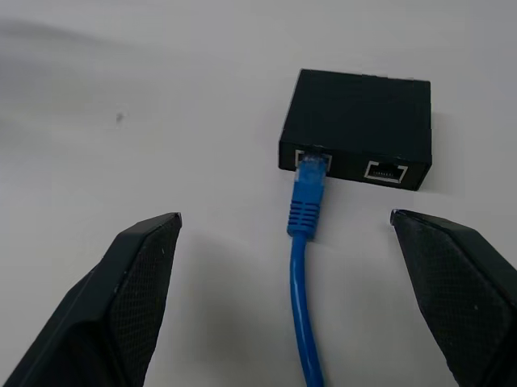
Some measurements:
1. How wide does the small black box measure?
5.7 cm
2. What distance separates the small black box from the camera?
12.9 cm
